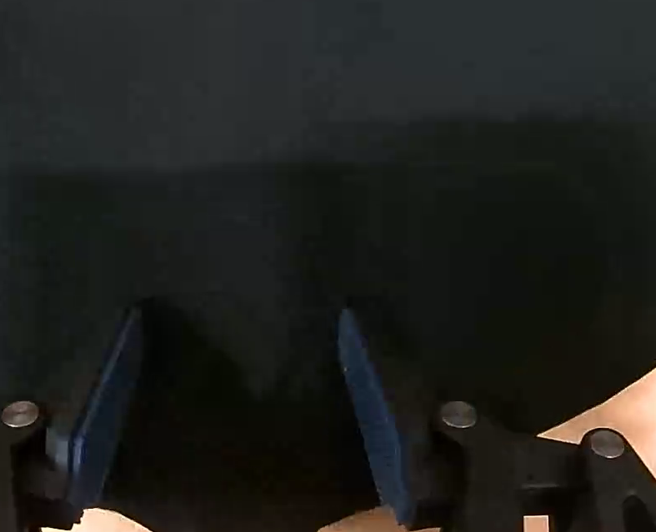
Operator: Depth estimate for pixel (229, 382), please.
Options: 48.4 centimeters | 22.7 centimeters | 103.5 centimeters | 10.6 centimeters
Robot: 10.6 centimeters
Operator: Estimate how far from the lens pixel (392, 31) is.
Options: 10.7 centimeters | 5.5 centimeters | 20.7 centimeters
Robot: 10.7 centimeters
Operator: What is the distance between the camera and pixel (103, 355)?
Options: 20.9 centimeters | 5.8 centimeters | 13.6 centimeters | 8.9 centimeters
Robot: 8.9 centimeters
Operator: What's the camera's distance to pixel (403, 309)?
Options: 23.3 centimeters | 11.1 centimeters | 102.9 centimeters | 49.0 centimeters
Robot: 11.1 centimeters
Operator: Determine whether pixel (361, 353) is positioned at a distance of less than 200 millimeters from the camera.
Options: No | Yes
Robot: Yes
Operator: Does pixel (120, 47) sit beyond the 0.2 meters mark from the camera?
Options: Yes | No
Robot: No
